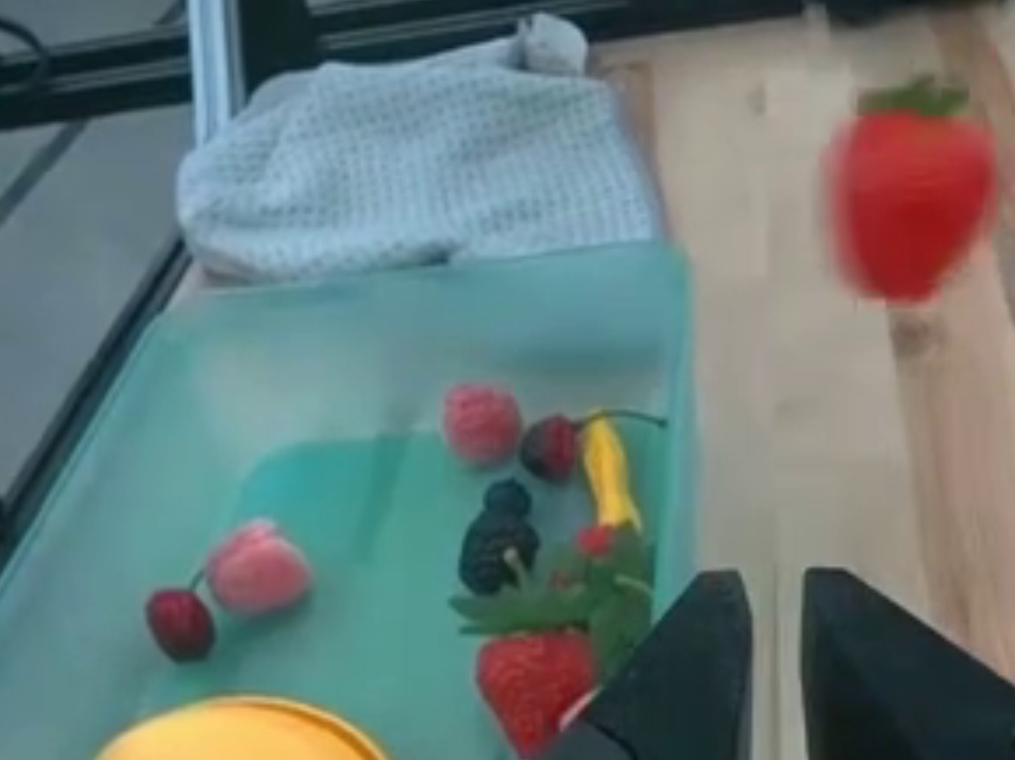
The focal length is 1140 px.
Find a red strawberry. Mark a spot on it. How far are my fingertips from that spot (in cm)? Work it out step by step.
Where the fingertips would meet: at (774, 608), depth: about 10.9 cm
Red strawberry: at (533, 667), depth: about 25.5 cm
Ahead = object depth - fingertip depth = 25.5 - 10.9 = 14.6 cm
Right of the fingertips: about -4.0 cm
Down from the fingertips: about 3.8 cm
Total distance = sqrt(ahead^2 + right^2 + down^2) = sqrt(14.6^2 + (-4.0)^2 + 3.8^2) = 15.6 cm
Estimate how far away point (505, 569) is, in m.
0.35
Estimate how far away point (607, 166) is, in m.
0.51
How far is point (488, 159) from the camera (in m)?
0.53
